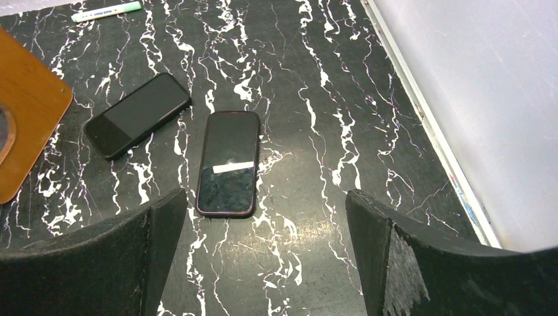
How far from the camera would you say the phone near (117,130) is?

16.1 inches

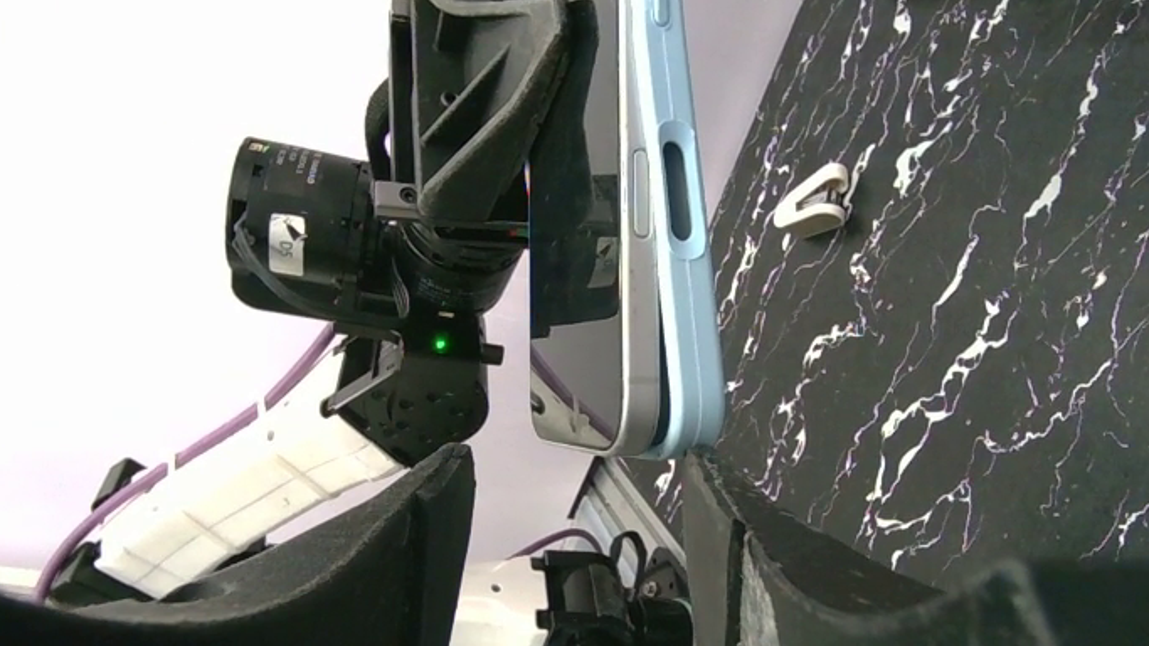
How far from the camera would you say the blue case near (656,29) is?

5.5 inches

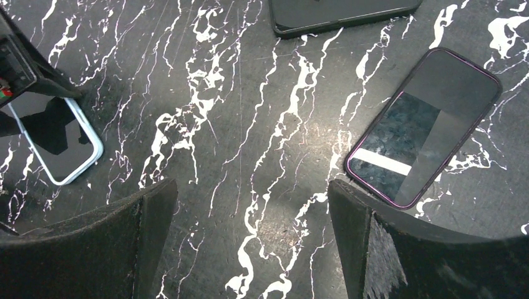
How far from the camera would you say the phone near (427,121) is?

9.8 inches

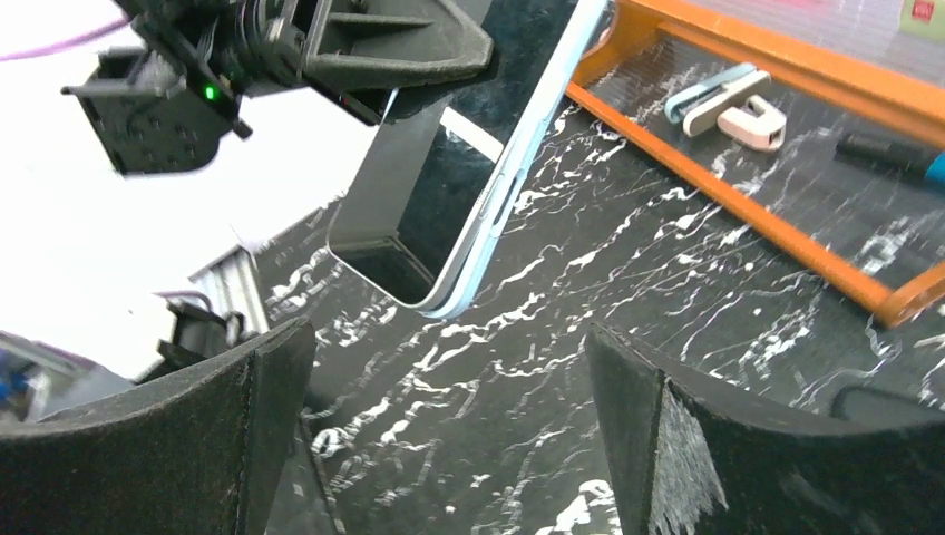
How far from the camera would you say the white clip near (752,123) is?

19.5 inches

